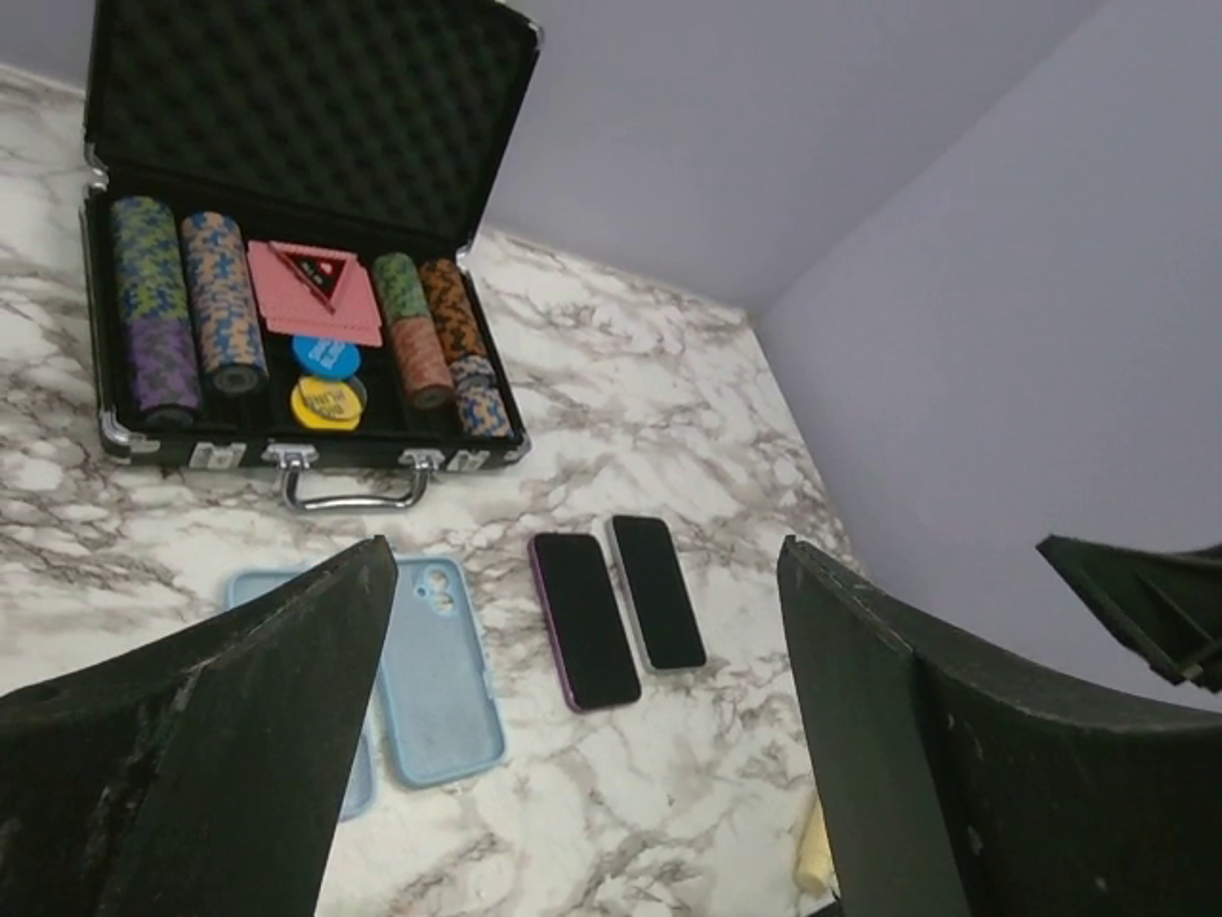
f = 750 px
- longest dimension the purple-edged phone at <592, 648>
(in centimetres)
- around 14.2 centimetres
- What's the depth of the case at <346, 125> in this frame? (in centimetres)
- around 57.9 centimetres
